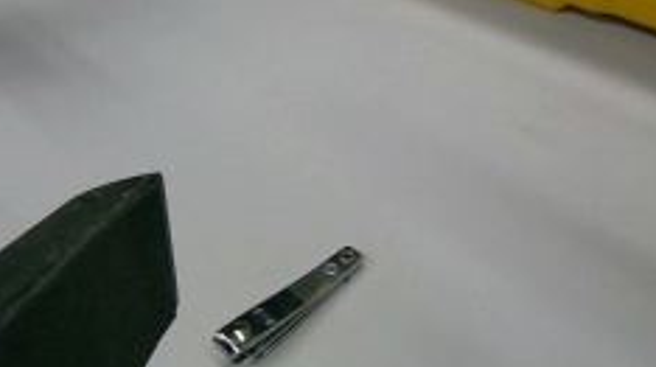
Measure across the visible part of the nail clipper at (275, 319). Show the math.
Physical size ≈ 5.5 cm
Opposite edges: (226, 352), (363, 261)
Size in pixels = √((363 − 226)² + (352 − 261)²) = 164 px
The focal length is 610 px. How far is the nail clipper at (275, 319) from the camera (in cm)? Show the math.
Depth = focal length × physical size ÷ size in pixels = 610 × 5.5 ÷ 164 = 20.5 cm
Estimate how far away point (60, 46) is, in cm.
35.3
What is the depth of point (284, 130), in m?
0.28
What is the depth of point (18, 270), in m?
0.06
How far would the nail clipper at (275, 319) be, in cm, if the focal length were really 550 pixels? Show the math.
Depth = focal length × physical size ÷ size in pixels = 550 × 5.5 ÷ 164 = 18.4 cm
